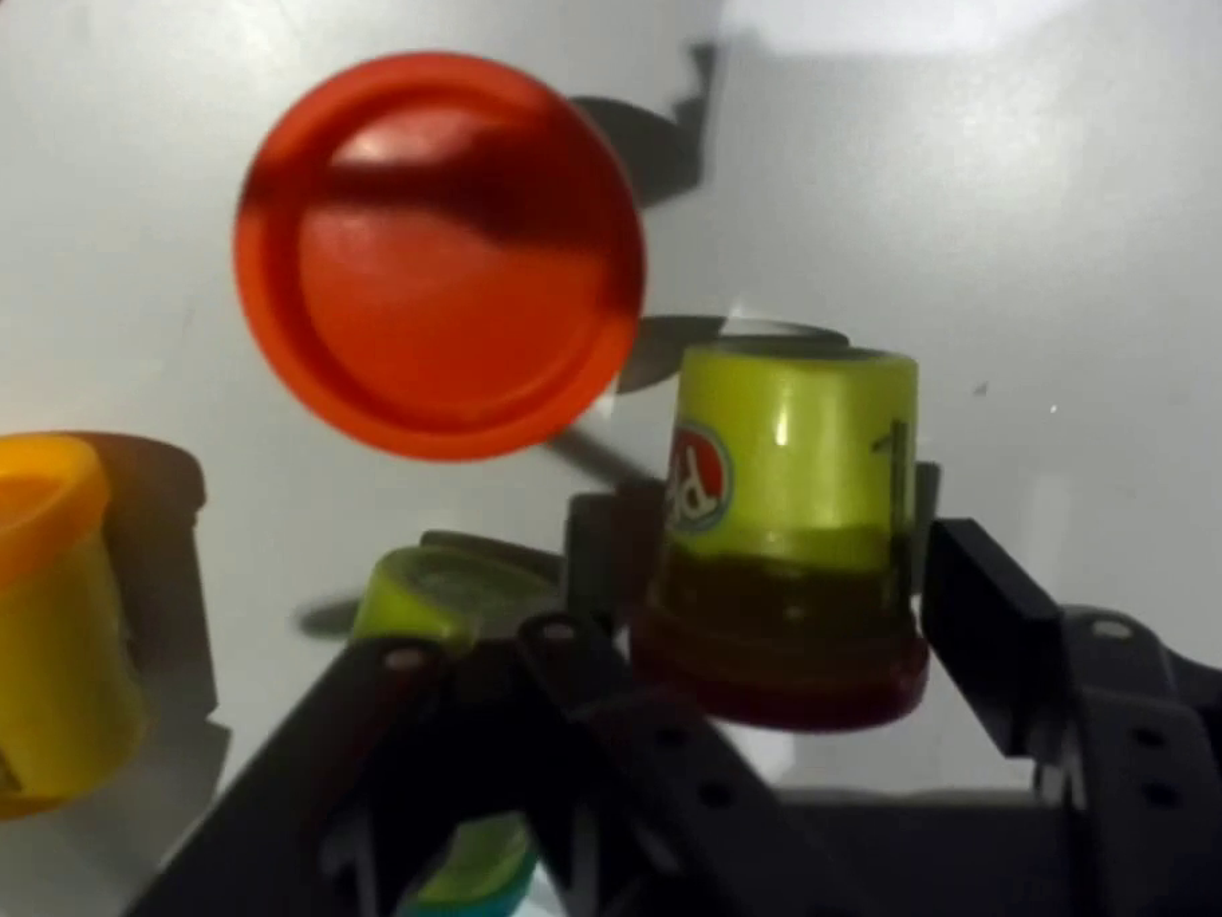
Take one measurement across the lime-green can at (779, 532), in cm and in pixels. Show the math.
Actual size ≈ 4.2 cm
Edges: (663, 532), (923, 532)
Apparent size = 923 − 663 = 260 px
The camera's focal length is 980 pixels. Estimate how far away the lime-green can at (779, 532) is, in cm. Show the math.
Distance from the camera = focal length × actual size ÷ apparent size = 980 × 4.2 ÷ 260 = 15.8 cm
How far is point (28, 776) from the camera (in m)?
0.169
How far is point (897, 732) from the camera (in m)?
0.206
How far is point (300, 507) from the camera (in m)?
0.191
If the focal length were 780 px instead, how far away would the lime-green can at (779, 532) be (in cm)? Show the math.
Distance from the camera = focal length × actual size ÷ apparent size = 780 × 4.2 ÷ 260 = 12.6 cm
